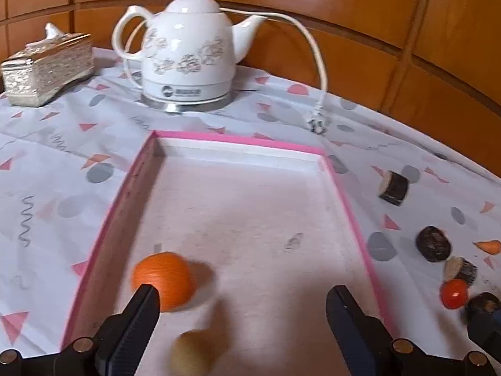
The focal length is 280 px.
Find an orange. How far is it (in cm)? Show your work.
Location: (166, 272)
Opposite edges: (151, 254), (171, 309)
Apparent size = √((171 − 151)² + (309 − 254)²) = 59 px
Real size ≈ 3.3 cm
Distance = focal length × real size / apparent size = 280 × 3.3 / 59 = 15.7 cm
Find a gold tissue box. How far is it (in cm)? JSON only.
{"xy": [57, 60], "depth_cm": 36.9}
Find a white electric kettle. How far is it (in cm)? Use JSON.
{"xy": [189, 54], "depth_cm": 33.4}
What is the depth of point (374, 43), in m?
0.40
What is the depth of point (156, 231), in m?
0.22
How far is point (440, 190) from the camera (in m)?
0.35
